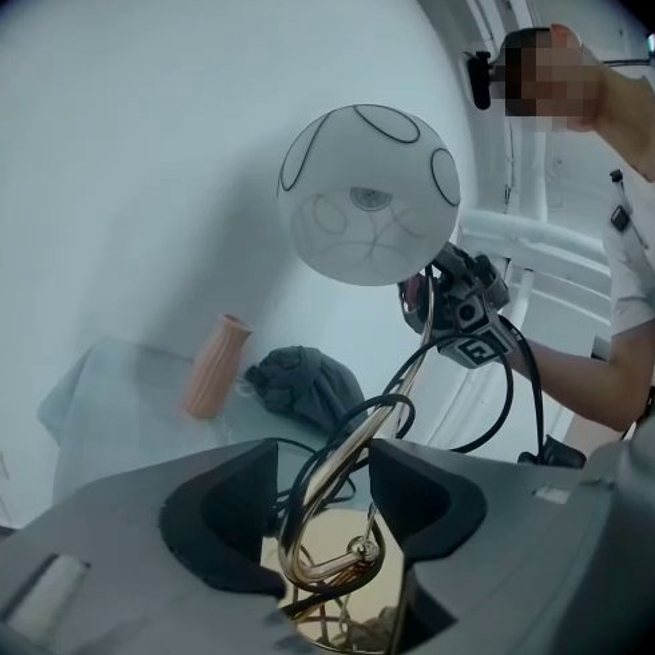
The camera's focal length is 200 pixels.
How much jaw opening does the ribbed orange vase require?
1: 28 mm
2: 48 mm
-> 2
